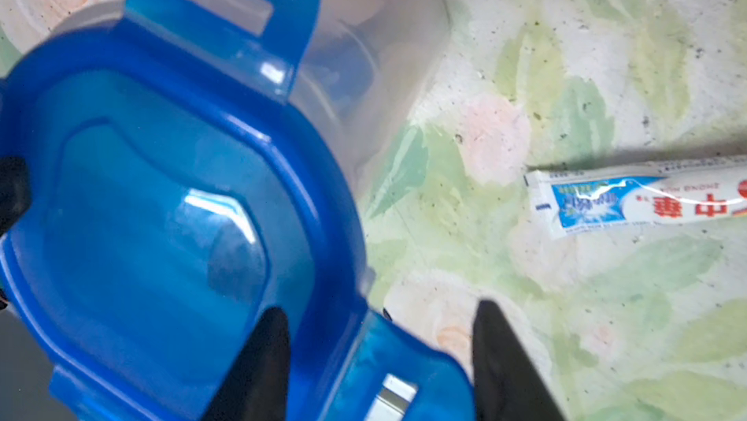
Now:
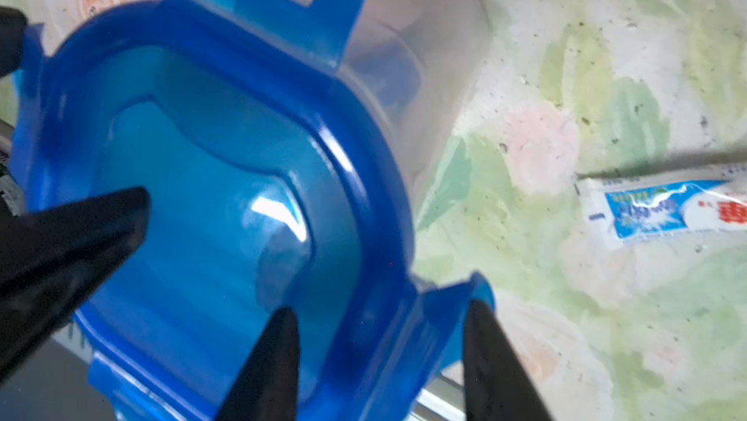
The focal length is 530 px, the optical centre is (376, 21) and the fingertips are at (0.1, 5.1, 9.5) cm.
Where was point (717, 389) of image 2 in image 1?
[646, 369]
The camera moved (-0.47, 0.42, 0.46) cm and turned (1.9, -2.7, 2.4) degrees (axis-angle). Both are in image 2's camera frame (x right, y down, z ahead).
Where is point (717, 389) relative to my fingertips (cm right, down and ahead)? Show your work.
In image 1: (646, 369)
Lens distortion: small, but non-square pixels can throw off triangulation
Depth by eye ≈ 21.9 cm
Right of the camera ≈ 14.2 cm
Down from the camera ≈ 14.2 cm
Offset = (right, down, depth) - fingertips = (14.2, 14.2, 21.9) - (0.1, 5.1, 9.5) = (14.1, 9.1, 12.4) cm
Between the fingers? no
